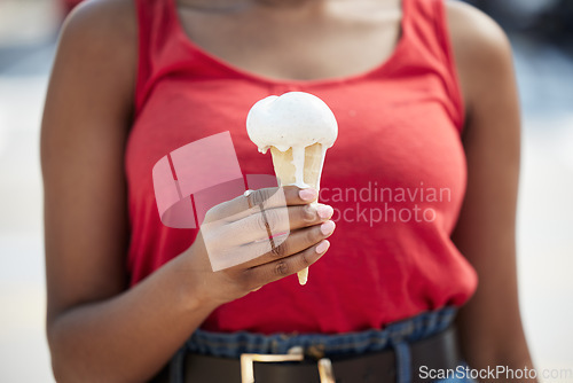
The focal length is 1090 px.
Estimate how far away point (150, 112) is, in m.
0.94
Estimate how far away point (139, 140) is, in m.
0.94
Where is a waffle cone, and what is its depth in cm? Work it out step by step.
Pixel: (307, 174)
Endpoints: (291, 148), (304, 283)
Apparent size = sqrt((304 - 291)**2 + (283 - 148)**2) = 136 px
Real size ~ 9.8 cm
Distance from the camera = focal length * real size / apparent size = 1090 * 9.8 / 136 = 78.5 cm
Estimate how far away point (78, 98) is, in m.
0.96
